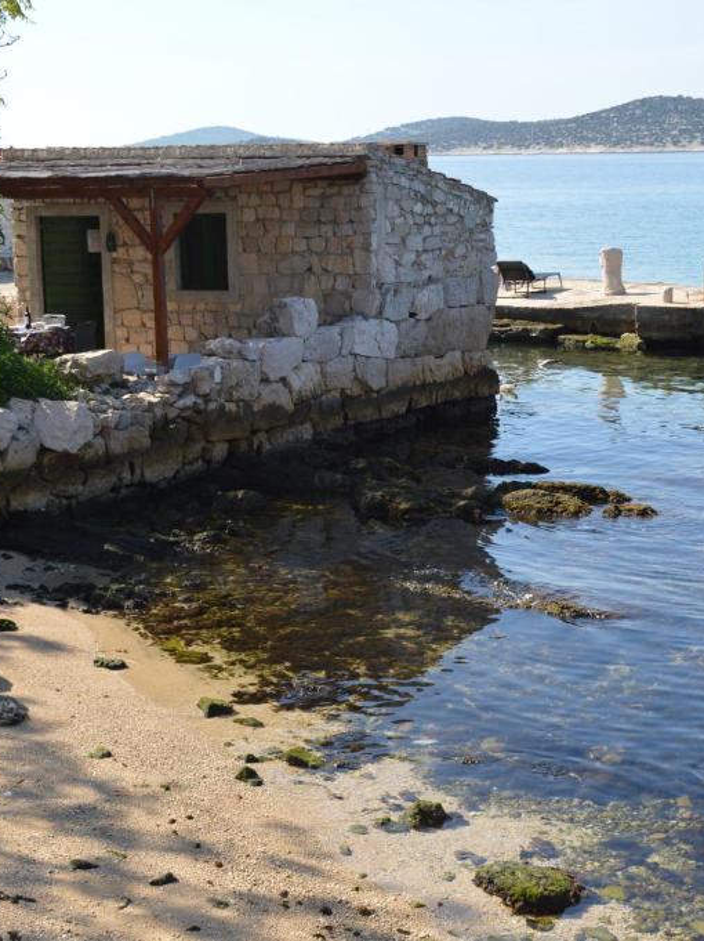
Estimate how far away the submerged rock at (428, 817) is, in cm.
831.2
